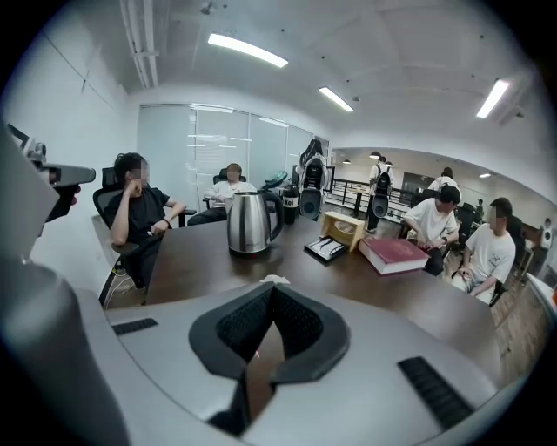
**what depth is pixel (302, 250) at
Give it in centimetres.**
48.4 centimetres or so.

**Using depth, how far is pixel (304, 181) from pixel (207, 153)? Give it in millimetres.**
About 1938 millimetres apart.

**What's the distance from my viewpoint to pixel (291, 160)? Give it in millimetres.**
It's roughly 3473 millimetres from the lens.

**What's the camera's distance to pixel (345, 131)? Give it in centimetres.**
Approximately 370.1 centimetres.

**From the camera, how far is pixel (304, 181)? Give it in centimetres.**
About 187.7 centimetres.

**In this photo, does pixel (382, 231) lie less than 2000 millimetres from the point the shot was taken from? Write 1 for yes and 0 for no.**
0

